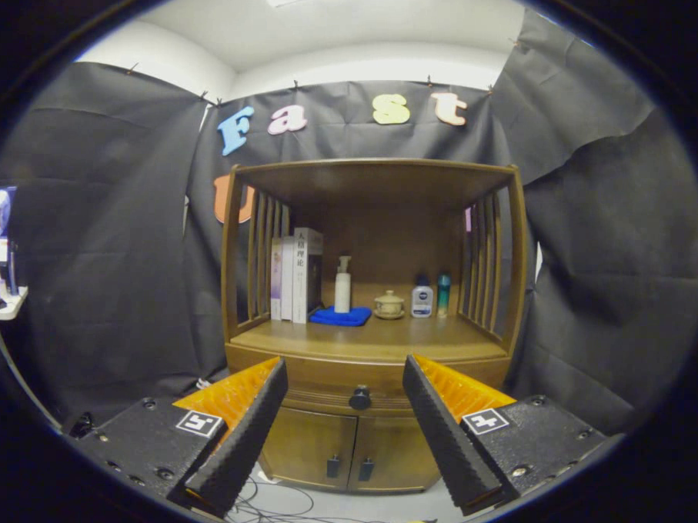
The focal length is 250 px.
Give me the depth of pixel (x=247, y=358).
0.41 m
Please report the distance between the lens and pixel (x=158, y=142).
0.84 m
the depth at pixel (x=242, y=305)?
1.03 m
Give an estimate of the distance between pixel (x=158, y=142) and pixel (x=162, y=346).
1.19 m
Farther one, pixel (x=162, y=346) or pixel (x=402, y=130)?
pixel (x=402, y=130)
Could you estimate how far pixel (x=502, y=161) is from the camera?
1.02 m
